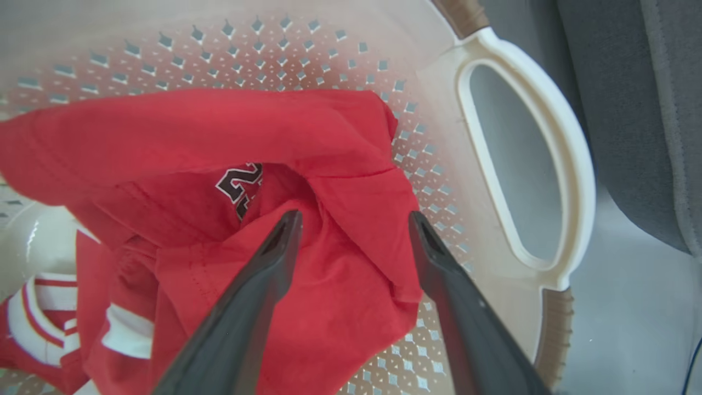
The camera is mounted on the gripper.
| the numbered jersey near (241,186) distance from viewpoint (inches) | 6 |
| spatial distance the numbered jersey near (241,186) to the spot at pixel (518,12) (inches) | 13 |
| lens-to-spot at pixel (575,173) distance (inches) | 3 |
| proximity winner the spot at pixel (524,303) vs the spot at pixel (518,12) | spot at pixel (524,303) |
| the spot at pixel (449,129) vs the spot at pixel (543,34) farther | spot at pixel (543,34) |
